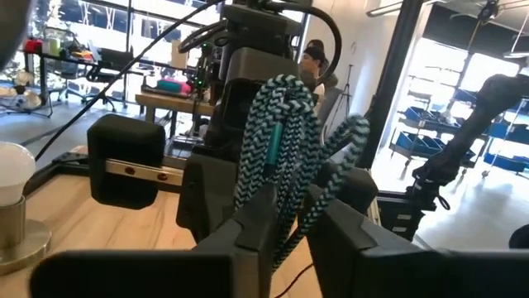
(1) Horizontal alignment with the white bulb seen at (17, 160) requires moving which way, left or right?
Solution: left
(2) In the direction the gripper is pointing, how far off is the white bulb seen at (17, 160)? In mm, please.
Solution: 200 millimeters
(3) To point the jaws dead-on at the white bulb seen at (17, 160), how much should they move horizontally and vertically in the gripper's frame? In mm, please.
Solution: left by 311 millimeters, then down by 64 millimeters
